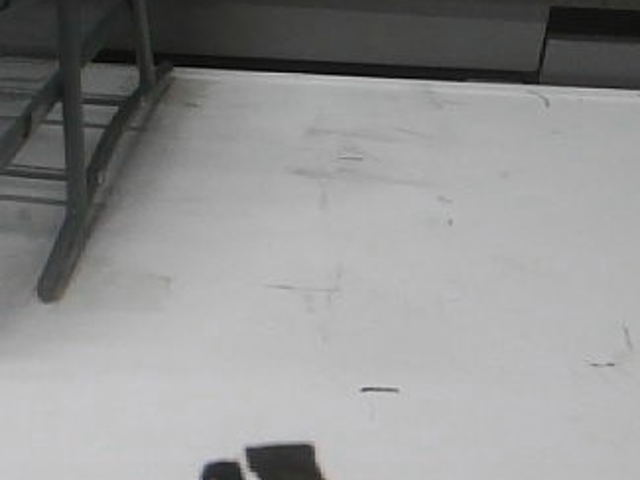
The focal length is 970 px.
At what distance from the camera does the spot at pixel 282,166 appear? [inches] About 22 in from the camera.
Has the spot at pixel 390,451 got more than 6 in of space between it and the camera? yes
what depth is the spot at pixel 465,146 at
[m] It's 0.59 m away.
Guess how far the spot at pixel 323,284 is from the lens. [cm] Approximately 46 cm.
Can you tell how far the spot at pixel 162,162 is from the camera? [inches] About 22 in.
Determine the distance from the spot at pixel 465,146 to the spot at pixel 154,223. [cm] I get 20 cm.
